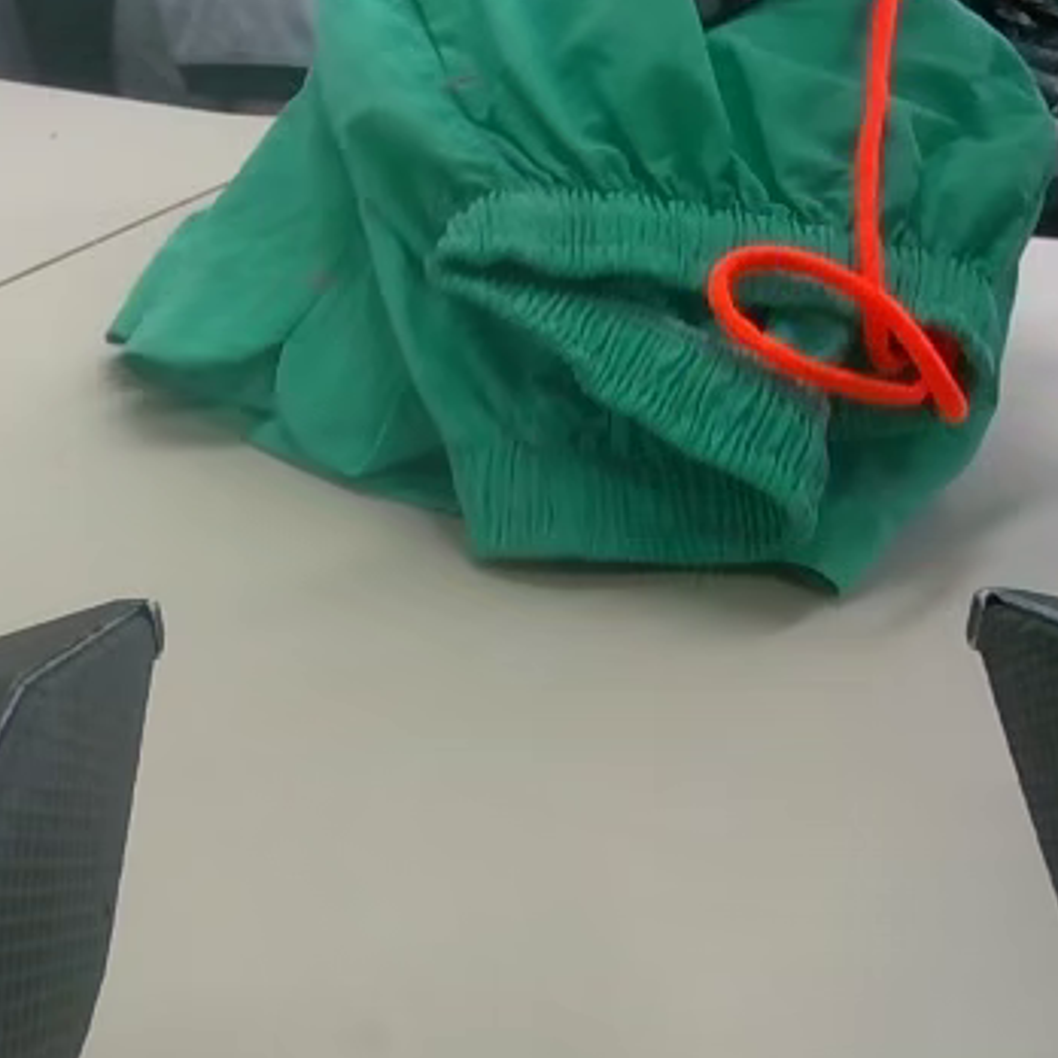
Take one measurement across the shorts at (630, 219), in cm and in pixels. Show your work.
Actual size ≈ 20.1 cm
Edges: (314, 59), (994, 404)
Size in pixels = √((994 − 314)² + (404 − 59)²) = 763 px
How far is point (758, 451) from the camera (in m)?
0.266
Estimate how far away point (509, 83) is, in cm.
31.3
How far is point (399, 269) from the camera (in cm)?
30.0
